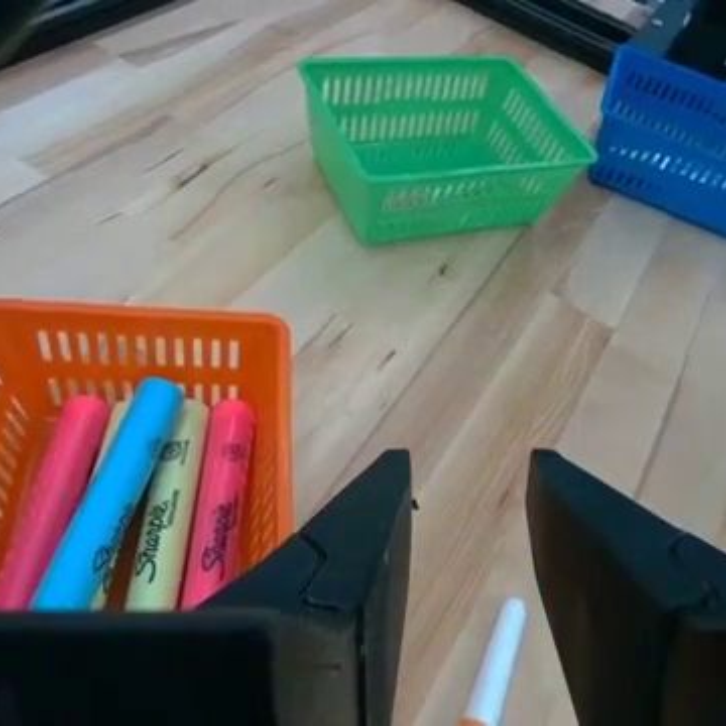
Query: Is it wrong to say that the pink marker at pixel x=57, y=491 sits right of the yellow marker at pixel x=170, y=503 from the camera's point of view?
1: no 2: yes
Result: 2
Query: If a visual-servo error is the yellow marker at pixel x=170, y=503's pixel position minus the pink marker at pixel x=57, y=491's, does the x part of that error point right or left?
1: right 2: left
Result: 1
